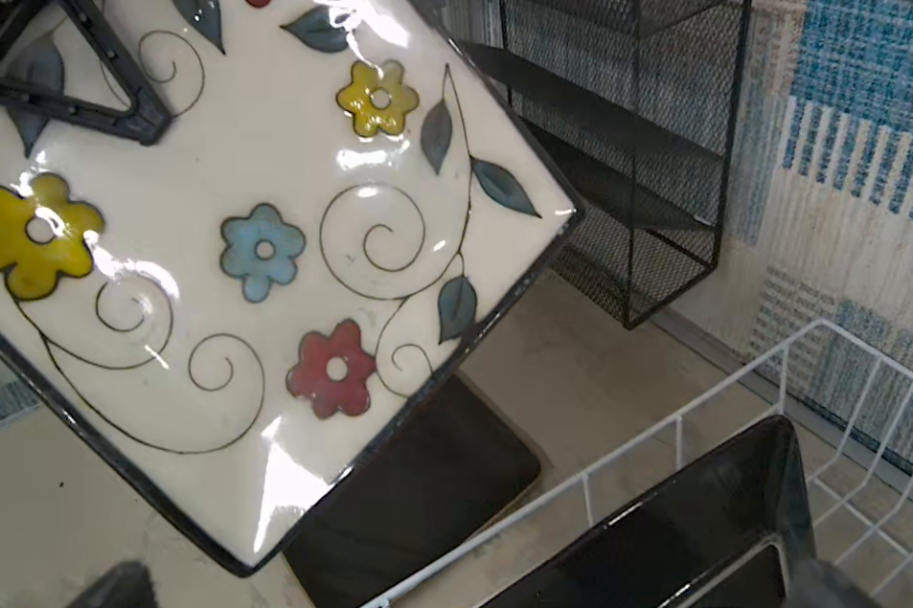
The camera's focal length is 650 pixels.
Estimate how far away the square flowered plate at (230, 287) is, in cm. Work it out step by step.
Physical span ≈ 21.5 cm
Opposite edges: (33, 387), (432, 20)
Span in pixels = √((432 - 33)² + (387 - 20)²) = 542 px
Distance = focal length × physical span / span in pixels = 650 × 21.5 / 542 = 25.8 cm
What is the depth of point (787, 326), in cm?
60.7
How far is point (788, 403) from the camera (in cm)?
60.6
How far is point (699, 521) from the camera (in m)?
0.277
